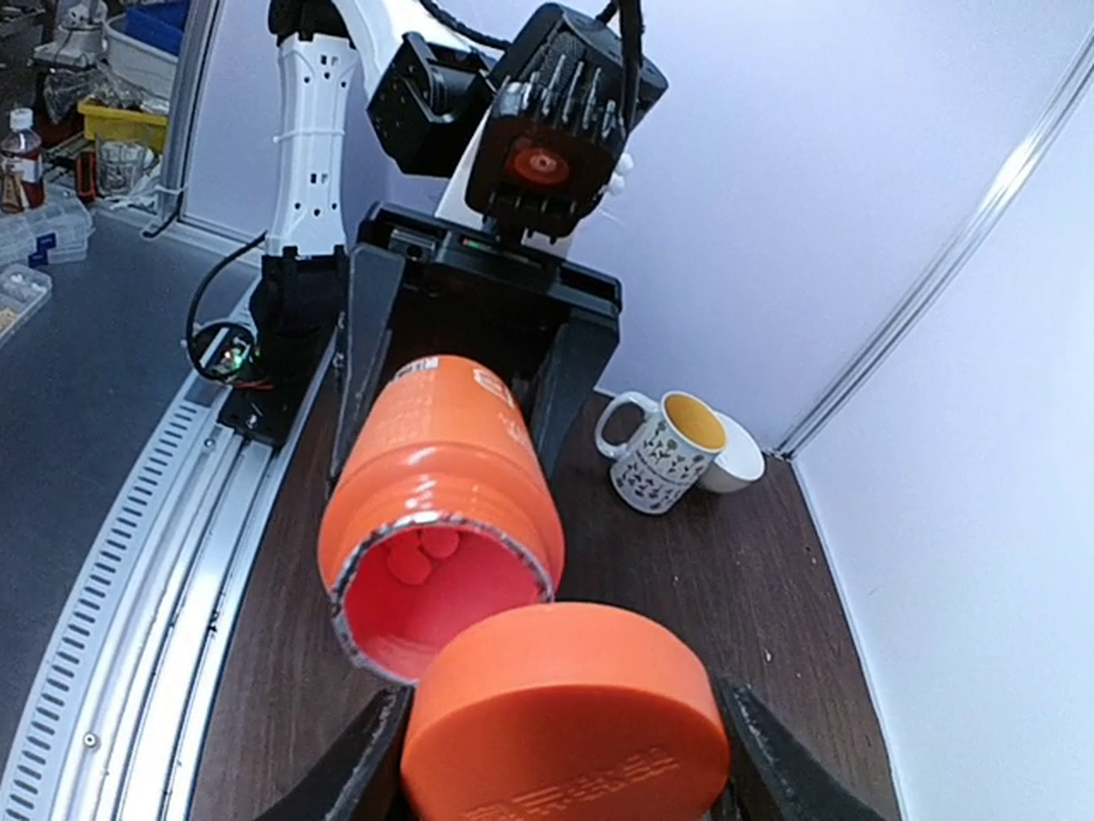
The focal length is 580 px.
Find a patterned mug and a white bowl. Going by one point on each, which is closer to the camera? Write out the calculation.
Patterned mug: pixel (677, 440), depth ~ 57.9 cm
White bowl: pixel (739, 466), depth ~ 70.8 cm
Comparison: 57.9 < 70.8
Closer: patterned mug
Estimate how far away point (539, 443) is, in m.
0.173
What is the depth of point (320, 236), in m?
0.451
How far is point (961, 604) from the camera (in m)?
0.553
